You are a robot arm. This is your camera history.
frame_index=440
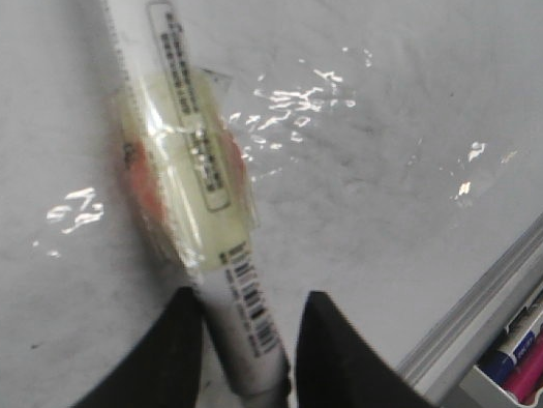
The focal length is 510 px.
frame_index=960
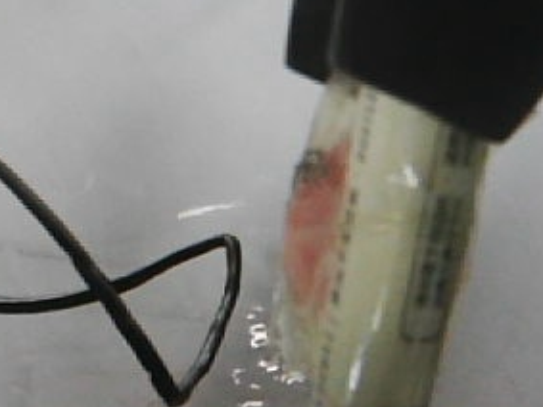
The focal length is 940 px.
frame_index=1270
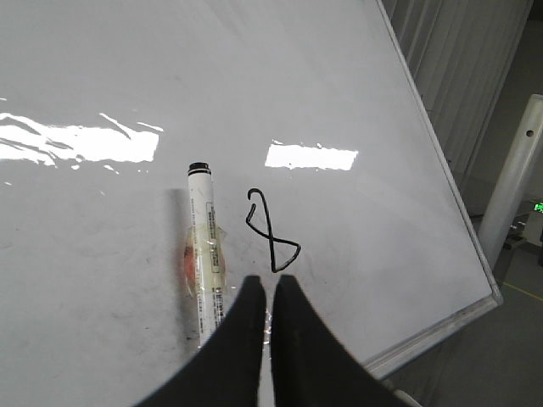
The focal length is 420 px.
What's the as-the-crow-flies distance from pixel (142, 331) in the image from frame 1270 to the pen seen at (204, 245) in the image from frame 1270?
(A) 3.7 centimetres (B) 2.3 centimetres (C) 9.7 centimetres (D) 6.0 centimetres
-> D
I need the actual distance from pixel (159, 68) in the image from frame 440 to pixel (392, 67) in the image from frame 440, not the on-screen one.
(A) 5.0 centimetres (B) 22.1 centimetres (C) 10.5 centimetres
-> C
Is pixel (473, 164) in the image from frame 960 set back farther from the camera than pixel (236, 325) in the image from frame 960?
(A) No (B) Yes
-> A
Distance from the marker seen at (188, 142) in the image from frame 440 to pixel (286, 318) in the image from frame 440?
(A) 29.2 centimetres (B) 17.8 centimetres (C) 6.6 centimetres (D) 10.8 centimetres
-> C
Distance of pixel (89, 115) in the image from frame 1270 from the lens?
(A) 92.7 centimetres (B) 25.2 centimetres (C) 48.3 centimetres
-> B
